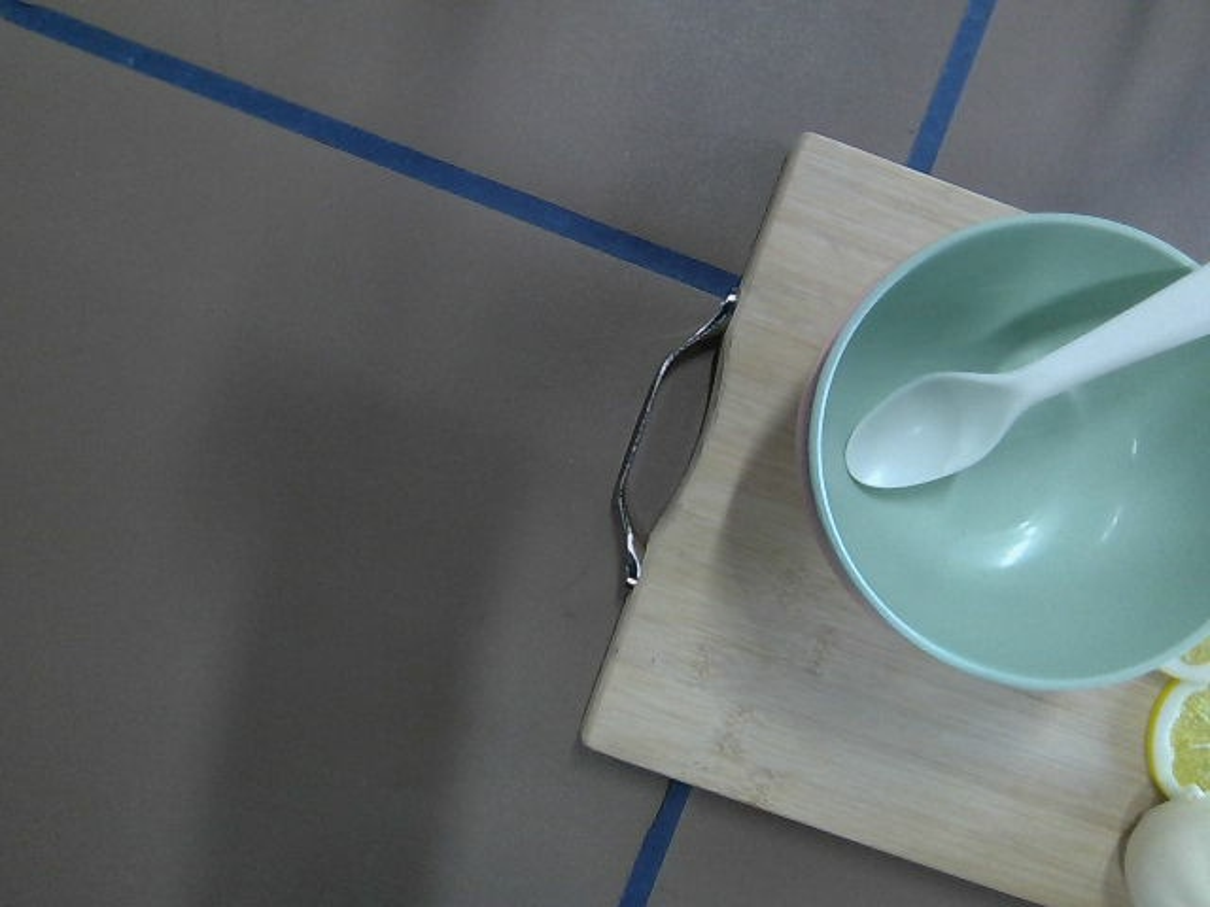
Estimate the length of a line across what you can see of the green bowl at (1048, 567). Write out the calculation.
True span ≈ 13.2 cm
Edge pixels: (1006, 220), (1006, 683)
Span in the image = 683 - 220 = 463 px
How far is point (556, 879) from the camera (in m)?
0.328
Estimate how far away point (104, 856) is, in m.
0.323
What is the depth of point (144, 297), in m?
0.320
